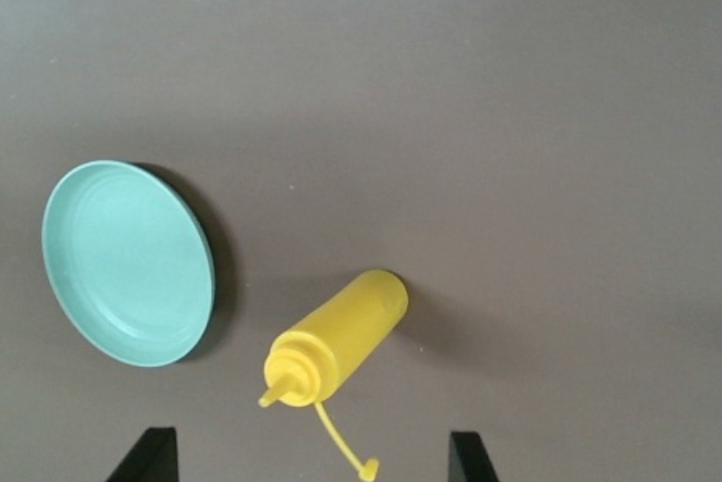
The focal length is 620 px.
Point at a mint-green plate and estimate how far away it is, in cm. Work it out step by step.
Pixel: (127, 257)
Edge pixels: (80, 165), (177, 359)
Size in pixels = sqrt((177 - 80)^2 + (359 - 165)^2) = 217 px
True size ≈ 19.7 cm
Distance from the camera = focal length * true size / size in pixels = 620 * 19.7 / 217 = 56.3 cm
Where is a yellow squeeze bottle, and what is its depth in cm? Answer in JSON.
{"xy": [316, 356], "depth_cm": 36.5}
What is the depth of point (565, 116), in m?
0.405
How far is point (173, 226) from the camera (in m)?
0.553
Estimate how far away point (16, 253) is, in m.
0.661
